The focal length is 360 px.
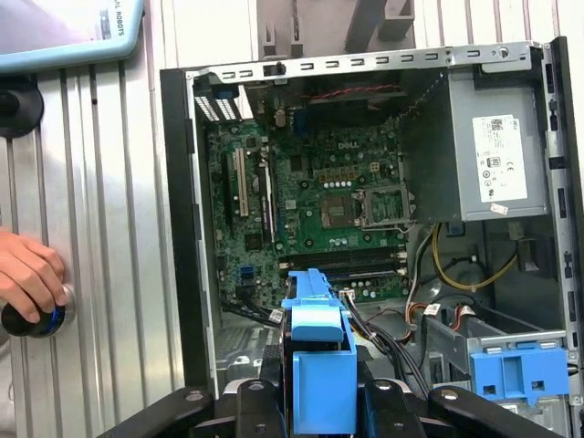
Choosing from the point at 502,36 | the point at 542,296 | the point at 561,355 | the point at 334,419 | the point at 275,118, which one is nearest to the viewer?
the point at 334,419

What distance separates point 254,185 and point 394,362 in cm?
26.4

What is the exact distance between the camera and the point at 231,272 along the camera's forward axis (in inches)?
18.21

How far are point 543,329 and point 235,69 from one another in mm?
372

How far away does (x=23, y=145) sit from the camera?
0.49 meters

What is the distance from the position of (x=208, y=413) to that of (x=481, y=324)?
1.180ft

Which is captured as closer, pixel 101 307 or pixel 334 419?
pixel 334 419

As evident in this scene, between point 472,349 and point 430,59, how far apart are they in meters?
0.26

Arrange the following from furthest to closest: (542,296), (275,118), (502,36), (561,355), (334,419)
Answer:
(502,36) > (275,118) > (542,296) > (561,355) > (334,419)

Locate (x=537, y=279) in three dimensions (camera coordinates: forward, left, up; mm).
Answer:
(355, -245, -56)

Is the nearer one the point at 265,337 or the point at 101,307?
the point at 265,337

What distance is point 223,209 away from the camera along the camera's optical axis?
465 mm

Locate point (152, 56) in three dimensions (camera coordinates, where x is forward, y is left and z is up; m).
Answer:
(0.491, 0.187, 0.228)

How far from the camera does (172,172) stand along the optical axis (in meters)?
0.31

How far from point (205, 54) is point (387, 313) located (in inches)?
16.68

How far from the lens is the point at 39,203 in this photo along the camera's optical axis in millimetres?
486

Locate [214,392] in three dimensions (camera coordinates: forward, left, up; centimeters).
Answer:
(31.1, 6.5, -14.7)

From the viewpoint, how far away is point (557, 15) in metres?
0.49

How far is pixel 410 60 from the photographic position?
1.033 feet

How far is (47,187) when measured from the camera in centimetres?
48.6

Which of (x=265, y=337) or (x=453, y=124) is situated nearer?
(x=453, y=124)

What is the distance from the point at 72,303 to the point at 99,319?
0.04 m

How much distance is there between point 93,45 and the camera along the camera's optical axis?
456 millimetres
